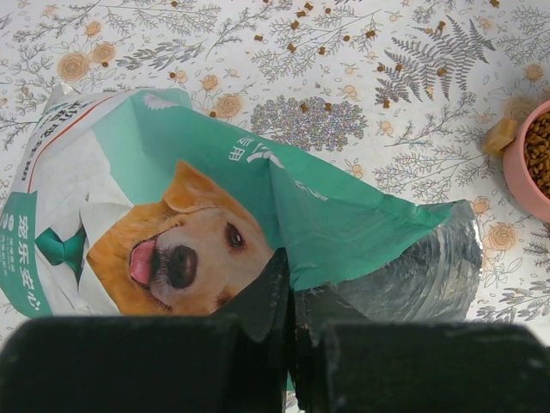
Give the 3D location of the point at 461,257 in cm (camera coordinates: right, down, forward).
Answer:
(10.3, 2.8, 19.7)

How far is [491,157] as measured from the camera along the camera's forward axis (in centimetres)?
39.0

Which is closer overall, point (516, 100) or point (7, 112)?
point (516, 100)

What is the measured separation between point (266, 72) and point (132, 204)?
0.286 metres

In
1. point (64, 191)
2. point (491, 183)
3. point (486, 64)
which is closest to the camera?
point (64, 191)

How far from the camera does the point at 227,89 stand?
440 mm

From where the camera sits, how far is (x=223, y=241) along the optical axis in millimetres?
181

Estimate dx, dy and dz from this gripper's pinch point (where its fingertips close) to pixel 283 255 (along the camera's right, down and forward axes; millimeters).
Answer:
(-4, -3, -17)

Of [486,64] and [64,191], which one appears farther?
[486,64]

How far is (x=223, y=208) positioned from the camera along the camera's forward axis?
18.3 centimetres

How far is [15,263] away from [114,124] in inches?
5.46

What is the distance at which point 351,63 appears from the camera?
1.413 ft

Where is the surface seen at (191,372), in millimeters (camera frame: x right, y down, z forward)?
(-7, 14, 31)

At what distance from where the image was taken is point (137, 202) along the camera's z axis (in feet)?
0.688

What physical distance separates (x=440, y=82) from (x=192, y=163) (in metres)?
0.342

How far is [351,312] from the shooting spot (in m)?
0.082

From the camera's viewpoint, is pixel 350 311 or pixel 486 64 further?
pixel 486 64

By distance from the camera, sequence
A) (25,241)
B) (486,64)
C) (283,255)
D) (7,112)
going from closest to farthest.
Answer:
(283,255) → (25,241) → (486,64) → (7,112)

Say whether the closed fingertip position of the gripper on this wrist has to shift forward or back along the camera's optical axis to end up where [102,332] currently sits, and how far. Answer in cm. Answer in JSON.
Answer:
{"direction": "back", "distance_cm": 11.5}

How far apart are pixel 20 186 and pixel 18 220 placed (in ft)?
0.086

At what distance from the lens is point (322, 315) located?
80 millimetres

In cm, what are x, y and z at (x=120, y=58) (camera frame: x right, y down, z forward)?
(-18.9, -18.1, 46.5)

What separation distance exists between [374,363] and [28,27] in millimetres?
609

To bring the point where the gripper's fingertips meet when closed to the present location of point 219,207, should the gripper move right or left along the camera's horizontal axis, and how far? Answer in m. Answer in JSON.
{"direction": "left", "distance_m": 0.034}

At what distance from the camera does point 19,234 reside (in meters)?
0.273

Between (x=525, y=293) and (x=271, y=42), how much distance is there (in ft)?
1.301

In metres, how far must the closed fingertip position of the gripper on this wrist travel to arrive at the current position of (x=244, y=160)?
0.053
